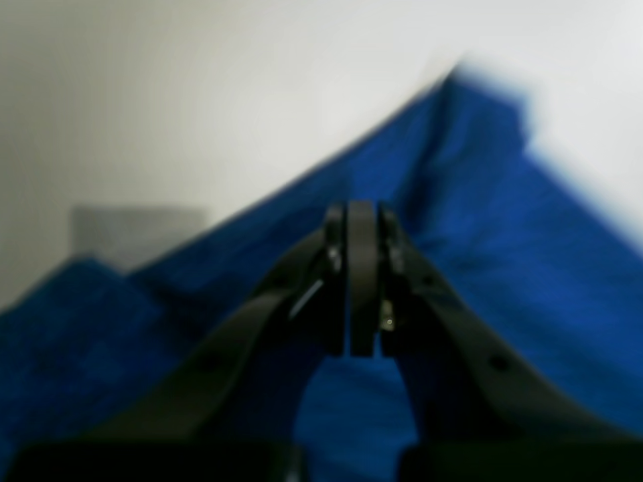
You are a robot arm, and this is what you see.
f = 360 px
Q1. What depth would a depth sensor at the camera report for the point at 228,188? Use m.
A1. About 0.139 m

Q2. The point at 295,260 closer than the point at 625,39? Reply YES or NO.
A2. YES

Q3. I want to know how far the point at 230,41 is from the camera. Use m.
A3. About 0.145 m

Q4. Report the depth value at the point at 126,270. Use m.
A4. About 0.137 m

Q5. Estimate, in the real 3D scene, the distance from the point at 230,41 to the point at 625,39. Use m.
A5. About 0.166 m

